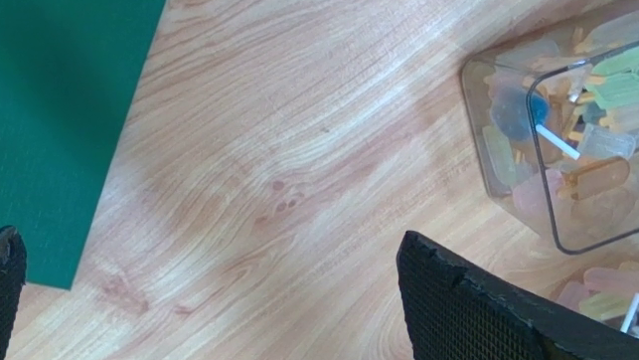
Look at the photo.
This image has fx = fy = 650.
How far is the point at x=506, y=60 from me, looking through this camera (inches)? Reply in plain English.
I'd say 11.5 inches.
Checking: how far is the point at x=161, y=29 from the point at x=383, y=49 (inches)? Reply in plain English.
Best guess: 4.0 inches.
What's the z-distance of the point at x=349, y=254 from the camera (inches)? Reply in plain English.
12.9 inches or so.
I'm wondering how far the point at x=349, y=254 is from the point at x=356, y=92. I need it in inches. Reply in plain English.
Roughly 3.2 inches in a straight line.
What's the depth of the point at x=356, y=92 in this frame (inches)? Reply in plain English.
Approximately 12.0 inches.
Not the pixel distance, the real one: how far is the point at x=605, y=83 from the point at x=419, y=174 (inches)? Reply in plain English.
Roughly 3.6 inches.
